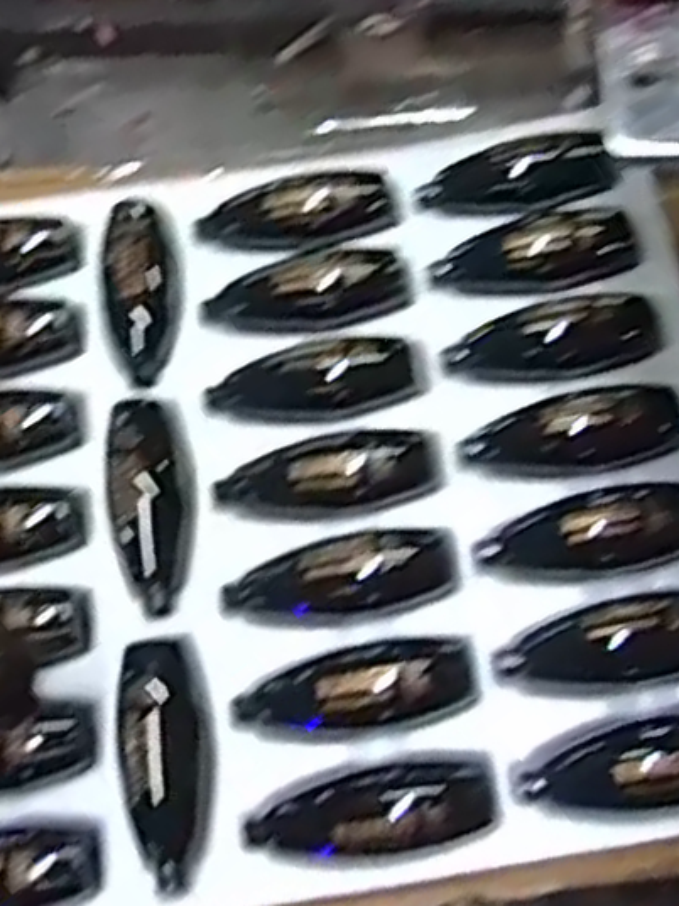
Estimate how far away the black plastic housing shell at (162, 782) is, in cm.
46.8
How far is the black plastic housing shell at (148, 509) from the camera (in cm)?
50.9
